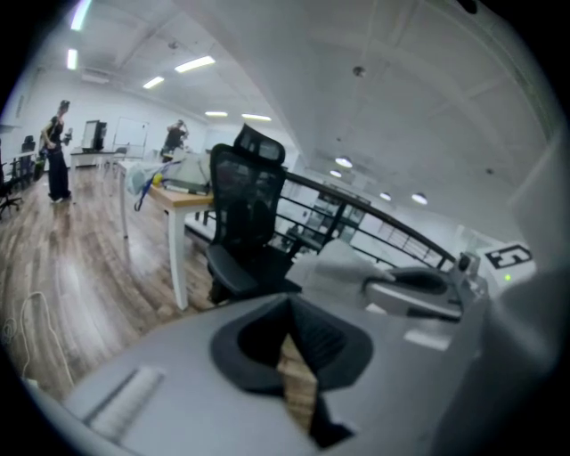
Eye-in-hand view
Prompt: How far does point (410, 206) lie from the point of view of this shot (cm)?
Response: 504.5 cm

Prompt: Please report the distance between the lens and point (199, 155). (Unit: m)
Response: 0.611 m

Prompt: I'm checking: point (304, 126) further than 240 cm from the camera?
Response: Yes

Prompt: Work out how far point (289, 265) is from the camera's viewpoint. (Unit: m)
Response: 0.852 m

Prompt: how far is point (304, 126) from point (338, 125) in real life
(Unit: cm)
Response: 113.2 cm

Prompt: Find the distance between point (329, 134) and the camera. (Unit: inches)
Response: 148.8 in

